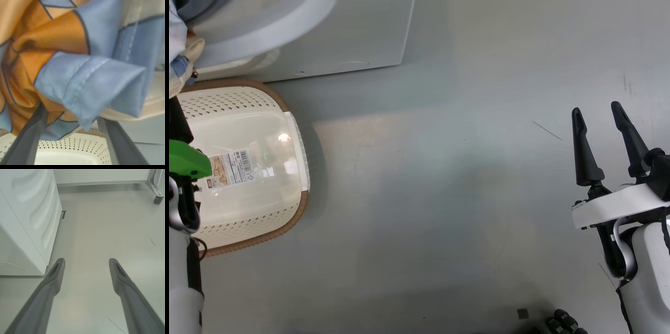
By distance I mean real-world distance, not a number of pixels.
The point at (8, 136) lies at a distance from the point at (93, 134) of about 17.0 cm.
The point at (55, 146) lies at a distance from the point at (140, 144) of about 27.2 cm.
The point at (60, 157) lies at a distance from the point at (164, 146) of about 34.1 cm.
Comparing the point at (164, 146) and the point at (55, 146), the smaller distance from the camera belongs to the point at (55, 146).
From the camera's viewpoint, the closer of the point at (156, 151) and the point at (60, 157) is the point at (60, 157).
